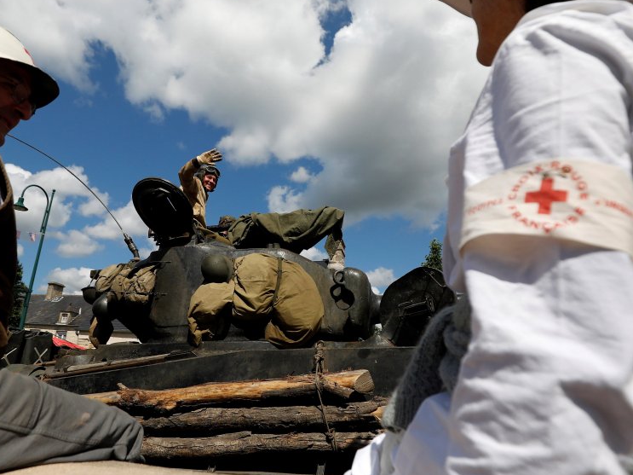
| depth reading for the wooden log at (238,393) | 4.39 meters |
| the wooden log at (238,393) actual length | 2.12 meters |
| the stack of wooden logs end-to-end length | 2.12 meters |
